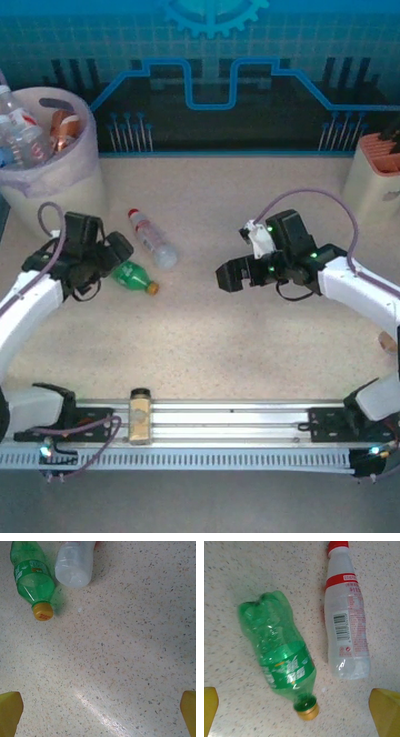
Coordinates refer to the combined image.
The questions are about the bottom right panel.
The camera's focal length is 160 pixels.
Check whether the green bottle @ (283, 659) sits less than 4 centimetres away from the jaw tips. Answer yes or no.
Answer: No.
